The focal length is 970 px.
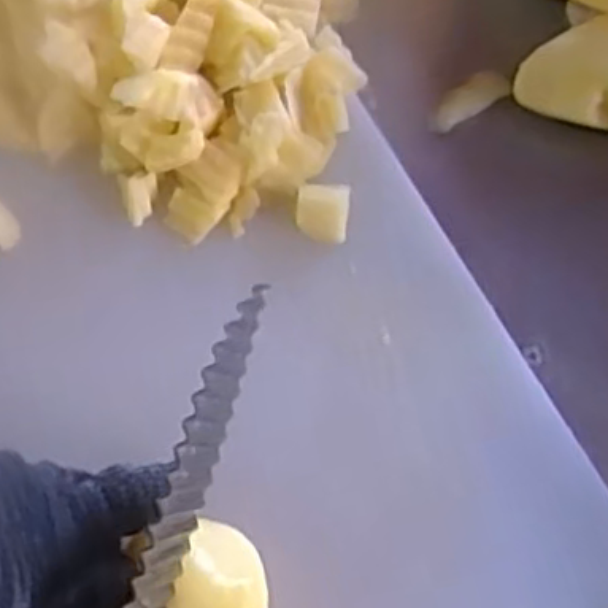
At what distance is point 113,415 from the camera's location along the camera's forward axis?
0.404 m

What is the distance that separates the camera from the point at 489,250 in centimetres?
43.3

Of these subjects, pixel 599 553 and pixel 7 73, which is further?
pixel 7 73

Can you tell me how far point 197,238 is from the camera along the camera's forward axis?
41.0 centimetres

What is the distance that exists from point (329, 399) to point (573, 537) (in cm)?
10.5

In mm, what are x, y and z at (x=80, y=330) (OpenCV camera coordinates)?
(-96, 12, 410)

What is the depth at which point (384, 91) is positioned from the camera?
0.449 metres

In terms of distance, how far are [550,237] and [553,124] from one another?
5.1 cm

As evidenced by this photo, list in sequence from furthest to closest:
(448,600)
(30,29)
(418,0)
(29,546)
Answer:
(418,0) → (30,29) → (448,600) → (29,546)

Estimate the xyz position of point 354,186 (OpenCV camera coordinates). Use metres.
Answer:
(0.022, -0.051, 0.421)

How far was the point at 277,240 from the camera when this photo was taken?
41.0 centimetres

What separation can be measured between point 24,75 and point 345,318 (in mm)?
174

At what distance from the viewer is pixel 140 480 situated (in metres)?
0.334

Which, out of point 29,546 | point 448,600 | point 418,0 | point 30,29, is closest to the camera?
point 29,546

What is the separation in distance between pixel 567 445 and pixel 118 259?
198 millimetres

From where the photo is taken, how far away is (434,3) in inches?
18.16

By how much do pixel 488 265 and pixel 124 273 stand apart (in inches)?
6.22

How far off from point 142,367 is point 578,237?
197 millimetres

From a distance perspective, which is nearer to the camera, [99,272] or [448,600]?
[448,600]

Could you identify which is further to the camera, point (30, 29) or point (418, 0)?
point (418, 0)

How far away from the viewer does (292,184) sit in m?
0.411

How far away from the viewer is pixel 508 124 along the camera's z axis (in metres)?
0.442

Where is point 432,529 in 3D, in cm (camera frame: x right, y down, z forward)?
(4.8, 8.6, 38.0)
